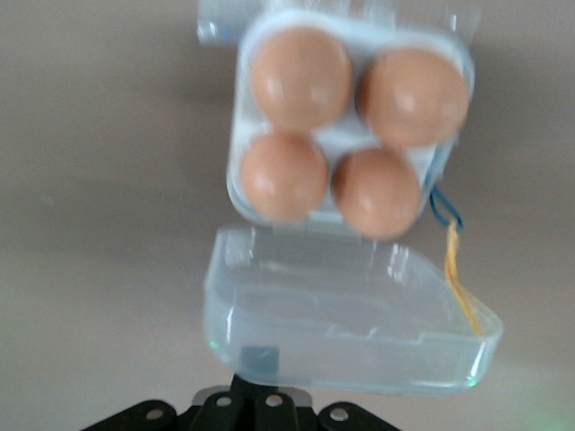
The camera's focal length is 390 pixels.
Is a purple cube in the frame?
nope
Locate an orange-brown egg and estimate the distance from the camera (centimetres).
300,75, 14.4 cm
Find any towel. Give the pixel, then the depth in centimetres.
This photo doesn't show any towel.
